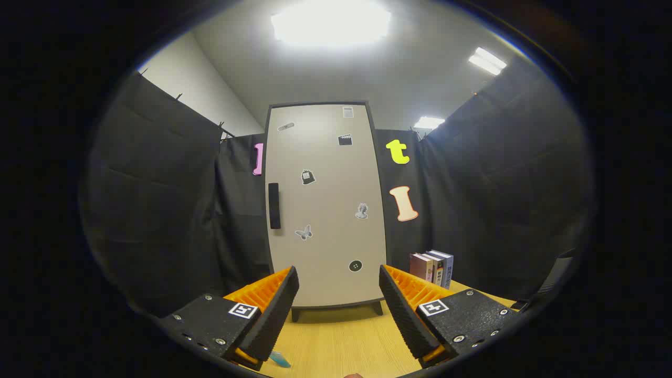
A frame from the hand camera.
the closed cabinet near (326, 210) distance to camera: 49cm
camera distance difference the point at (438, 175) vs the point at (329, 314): 52cm
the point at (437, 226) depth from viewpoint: 103cm
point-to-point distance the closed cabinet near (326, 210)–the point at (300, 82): 241cm
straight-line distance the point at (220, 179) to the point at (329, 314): 142cm
